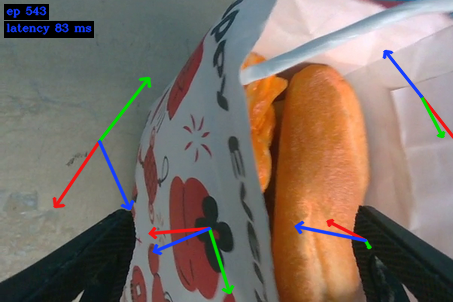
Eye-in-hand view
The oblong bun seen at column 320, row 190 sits 18.4cm from the camera.
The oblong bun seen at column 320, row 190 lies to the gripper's right.
